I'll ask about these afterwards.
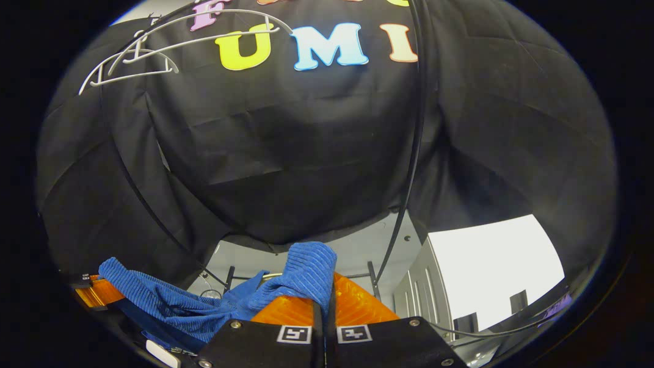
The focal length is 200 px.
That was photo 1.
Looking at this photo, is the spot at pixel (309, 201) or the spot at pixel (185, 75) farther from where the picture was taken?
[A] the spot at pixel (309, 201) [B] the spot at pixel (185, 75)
A
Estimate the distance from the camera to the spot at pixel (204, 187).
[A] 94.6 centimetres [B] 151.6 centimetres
A
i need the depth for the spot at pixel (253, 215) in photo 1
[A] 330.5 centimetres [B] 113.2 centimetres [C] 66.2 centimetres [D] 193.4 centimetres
B
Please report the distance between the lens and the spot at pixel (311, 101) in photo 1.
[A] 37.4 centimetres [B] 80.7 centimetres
B
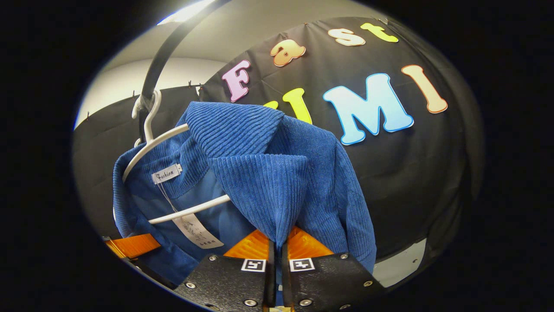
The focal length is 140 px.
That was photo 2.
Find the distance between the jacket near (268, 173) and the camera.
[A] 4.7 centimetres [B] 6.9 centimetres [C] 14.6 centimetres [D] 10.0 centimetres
D
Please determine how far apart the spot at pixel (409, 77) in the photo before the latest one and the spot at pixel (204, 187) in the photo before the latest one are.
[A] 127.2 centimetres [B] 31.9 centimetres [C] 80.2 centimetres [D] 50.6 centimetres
A
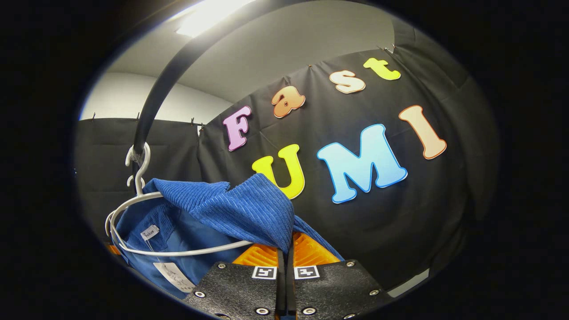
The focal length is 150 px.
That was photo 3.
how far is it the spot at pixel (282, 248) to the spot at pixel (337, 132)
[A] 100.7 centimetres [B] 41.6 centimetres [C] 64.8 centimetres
C
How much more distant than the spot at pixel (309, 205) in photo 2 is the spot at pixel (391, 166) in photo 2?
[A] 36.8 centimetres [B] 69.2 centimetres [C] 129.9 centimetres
A
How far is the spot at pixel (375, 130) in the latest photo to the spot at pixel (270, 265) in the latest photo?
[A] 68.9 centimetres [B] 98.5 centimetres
A
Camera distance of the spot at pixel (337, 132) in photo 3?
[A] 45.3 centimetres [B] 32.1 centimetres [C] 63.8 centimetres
C
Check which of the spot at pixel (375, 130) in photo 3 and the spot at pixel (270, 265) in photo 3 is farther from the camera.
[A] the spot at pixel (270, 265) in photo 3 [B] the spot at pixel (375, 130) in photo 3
B
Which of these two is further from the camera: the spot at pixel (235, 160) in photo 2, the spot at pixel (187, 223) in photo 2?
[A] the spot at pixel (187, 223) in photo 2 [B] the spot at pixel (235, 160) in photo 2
A
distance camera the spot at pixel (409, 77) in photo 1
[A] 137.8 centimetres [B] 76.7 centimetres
B
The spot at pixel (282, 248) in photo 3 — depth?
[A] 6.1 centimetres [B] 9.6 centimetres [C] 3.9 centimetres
B
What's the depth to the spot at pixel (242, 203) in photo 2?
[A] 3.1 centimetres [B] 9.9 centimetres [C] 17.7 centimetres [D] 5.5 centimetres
B
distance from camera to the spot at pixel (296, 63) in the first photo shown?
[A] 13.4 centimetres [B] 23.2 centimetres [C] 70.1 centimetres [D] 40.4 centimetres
C
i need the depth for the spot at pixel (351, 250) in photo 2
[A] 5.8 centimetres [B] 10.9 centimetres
B
